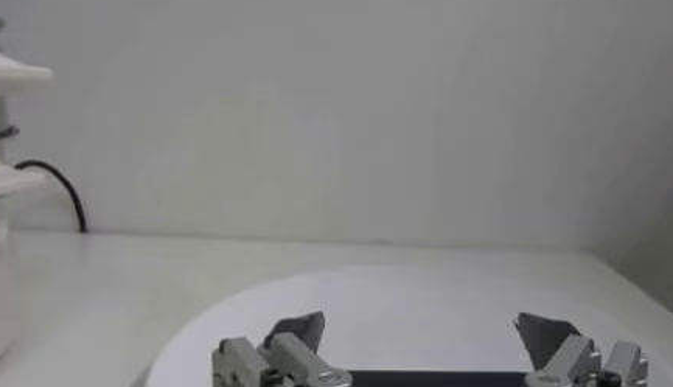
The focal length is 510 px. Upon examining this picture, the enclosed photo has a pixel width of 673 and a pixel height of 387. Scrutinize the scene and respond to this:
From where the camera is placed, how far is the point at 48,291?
0.479 metres

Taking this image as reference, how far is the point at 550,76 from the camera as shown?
0.573 meters

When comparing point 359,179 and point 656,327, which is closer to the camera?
point 656,327

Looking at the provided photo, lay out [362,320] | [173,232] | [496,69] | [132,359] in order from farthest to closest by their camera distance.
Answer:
[173,232]
[496,69]
[362,320]
[132,359]

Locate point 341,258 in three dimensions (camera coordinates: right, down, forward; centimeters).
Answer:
(0.7, 7.4, 58.0)

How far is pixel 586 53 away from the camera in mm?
564

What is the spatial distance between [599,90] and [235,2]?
43.1 centimetres

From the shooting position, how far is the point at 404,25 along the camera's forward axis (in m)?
0.573

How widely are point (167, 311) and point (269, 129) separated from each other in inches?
9.85

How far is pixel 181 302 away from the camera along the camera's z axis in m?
0.458

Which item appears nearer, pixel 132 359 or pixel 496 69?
pixel 132 359

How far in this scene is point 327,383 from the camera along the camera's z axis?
144 mm

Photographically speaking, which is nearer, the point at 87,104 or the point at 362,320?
the point at 362,320

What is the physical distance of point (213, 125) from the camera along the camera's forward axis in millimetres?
614

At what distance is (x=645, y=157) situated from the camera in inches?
23.07

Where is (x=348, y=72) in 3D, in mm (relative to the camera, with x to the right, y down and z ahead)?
(16, -139, 589)

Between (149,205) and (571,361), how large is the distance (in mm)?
573

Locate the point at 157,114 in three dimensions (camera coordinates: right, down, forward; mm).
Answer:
(-203, -91, 616)

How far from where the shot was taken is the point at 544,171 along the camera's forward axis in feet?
1.960

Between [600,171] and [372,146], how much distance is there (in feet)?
0.931

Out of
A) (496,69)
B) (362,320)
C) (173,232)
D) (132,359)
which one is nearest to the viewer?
(132,359)

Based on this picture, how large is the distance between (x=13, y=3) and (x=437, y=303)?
1.841 feet

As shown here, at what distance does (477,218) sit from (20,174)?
46.9cm
